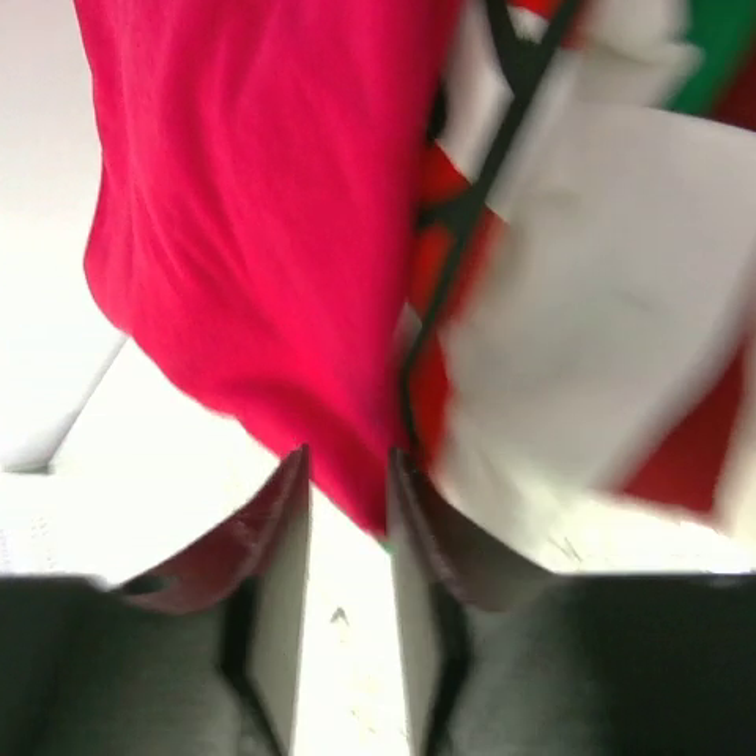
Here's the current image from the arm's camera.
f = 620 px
Q1. How far forward along the approach axis does the cloth at (x=262, y=125) sit relative to the gripper's fingertips (centimetres)? Tell me briefly.
A1. Roughly 6.9 centimeters ahead of the tips.

Q2. Gripper aimed at the cloth at (x=262, y=125), within 4 centimeters? (Y/N)
A2. N.

